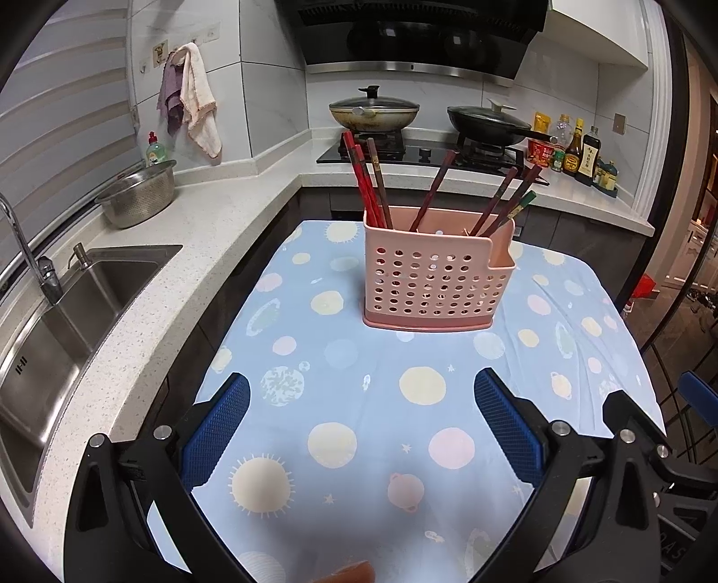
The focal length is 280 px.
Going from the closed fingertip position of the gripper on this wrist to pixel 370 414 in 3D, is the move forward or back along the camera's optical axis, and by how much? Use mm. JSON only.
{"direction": "forward", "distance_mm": 140}

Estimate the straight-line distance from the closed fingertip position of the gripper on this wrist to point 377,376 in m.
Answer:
0.188

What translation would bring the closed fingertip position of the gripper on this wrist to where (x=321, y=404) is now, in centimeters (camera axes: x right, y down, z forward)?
(-4.1, 8.7, 14.8)

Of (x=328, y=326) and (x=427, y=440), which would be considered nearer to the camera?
(x=427, y=440)

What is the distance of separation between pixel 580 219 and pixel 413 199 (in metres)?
0.565

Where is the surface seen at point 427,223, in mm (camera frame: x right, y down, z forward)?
(83, -83, 324)

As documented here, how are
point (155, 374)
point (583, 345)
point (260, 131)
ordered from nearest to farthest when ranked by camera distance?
point (155, 374) < point (583, 345) < point (260, 131)

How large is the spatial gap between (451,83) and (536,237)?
0.767 meters

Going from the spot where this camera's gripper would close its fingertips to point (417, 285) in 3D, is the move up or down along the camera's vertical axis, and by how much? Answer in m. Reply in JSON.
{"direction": "up", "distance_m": 0.041}

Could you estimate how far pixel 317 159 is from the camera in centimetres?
77.5

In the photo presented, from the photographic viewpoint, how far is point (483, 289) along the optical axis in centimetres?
31.2

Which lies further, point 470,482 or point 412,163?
point 412,163

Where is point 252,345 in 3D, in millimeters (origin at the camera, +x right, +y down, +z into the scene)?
(-138, 70, 333)

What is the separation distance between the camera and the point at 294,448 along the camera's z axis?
23.9 cm

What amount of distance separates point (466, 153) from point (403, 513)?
39.79 inches

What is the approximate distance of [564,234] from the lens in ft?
2.313

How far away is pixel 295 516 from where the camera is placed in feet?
0.607

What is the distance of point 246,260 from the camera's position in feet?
1.564

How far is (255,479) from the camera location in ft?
0.689

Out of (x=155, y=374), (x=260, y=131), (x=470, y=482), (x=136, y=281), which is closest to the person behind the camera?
(x=470, y=482)

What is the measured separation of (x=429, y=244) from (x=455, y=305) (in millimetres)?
101

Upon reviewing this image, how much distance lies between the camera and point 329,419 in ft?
0.870

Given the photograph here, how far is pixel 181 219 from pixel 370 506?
64.0cm

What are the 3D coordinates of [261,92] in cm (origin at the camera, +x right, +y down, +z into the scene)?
(-29.8, -60.4, 64.2)

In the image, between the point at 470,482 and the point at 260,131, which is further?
the point at 260,131

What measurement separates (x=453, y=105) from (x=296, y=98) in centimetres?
67.6

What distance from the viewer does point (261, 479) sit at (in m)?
0.211
